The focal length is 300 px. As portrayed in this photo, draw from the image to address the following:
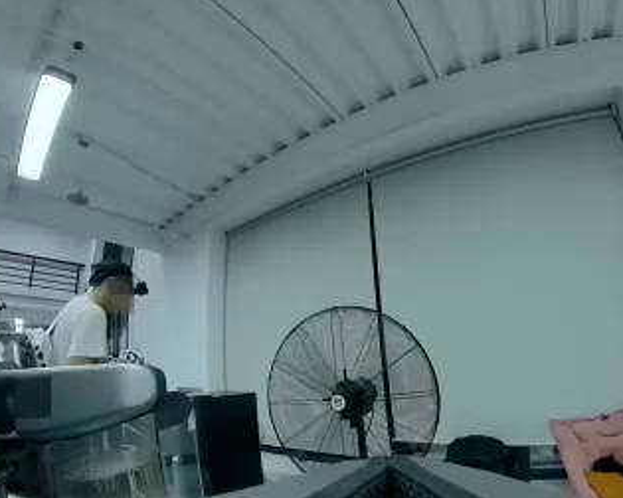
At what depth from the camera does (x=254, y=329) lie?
9.963 feet

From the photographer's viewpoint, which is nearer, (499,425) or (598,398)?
(598,398)

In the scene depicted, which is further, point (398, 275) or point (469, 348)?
point (398, 275)

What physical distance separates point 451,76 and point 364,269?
156.3 centimetres

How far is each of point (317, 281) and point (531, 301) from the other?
170.2 centimetres

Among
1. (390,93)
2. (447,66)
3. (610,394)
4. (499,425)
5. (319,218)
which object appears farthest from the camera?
(319,218)

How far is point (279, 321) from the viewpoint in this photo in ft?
9.193

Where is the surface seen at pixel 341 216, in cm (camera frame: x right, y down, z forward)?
(24.9, -28.4, 260.6)

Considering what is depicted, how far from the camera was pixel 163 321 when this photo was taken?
403.9 cm

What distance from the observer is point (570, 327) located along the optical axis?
4.069 feet

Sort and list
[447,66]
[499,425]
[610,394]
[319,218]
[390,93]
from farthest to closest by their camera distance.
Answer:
[319,218] → [390,93] → [447,66] → [499,425] → [610,394]

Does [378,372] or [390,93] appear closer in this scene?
[378,372]

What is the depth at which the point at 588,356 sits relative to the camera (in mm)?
1123

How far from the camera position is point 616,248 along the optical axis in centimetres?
117.4

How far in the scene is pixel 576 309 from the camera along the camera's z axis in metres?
1.245

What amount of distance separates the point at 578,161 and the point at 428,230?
3.702 ft

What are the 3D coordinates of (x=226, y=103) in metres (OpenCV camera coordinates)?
(-0.677, -1.124, 2.332)

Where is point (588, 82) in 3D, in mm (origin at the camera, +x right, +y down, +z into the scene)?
(1563, -1142, 1270)

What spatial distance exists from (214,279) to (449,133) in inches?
111.07

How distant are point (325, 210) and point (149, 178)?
195.7 cm

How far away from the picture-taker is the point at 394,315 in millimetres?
2026

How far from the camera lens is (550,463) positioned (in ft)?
3.597

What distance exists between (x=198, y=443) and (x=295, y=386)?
2.388ft
